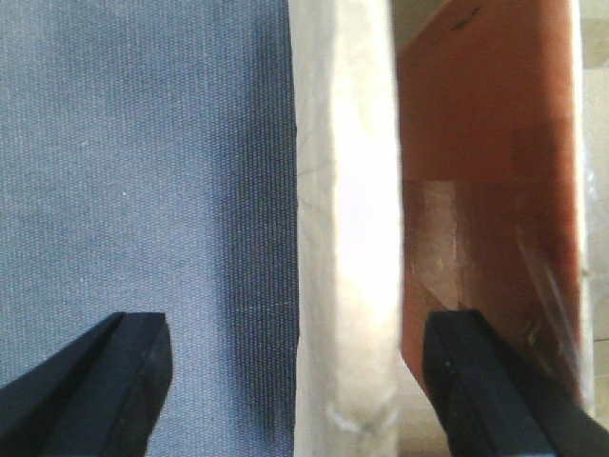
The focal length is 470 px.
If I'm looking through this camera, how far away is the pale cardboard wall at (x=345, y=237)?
Estimated at 0.073 m.
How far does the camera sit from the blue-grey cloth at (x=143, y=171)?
Estimated at 0.235 m.
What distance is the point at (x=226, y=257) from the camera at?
Looks like 0.240 m.
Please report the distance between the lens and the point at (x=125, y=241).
0.237 m or so.
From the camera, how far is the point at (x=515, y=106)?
I'd estimate 0.110 m.
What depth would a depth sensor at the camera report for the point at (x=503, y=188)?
Its depth is about 0.119 m.
